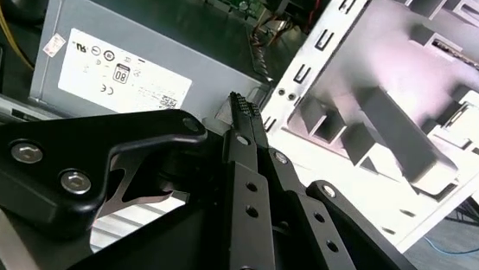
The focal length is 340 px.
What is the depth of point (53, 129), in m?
0.09
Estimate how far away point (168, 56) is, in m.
0.21
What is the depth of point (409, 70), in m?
0.36
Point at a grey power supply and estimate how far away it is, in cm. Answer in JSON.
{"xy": [130, 44], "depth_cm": 20.6}
